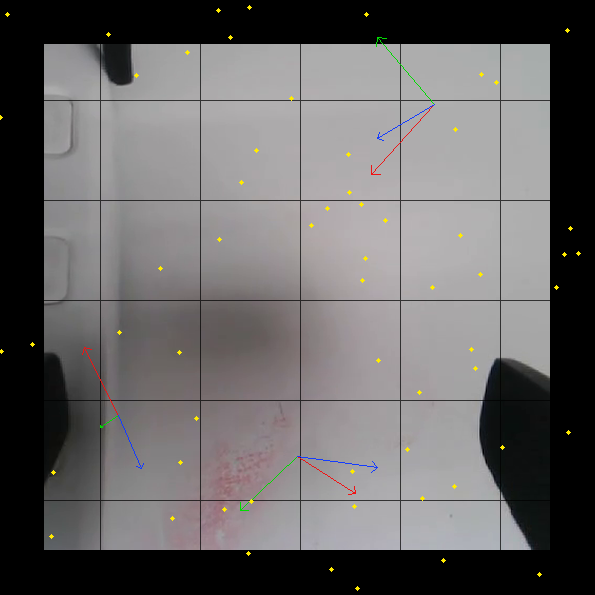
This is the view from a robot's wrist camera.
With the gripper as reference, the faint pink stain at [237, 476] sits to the left.
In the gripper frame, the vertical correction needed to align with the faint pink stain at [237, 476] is 41 millimeters down.
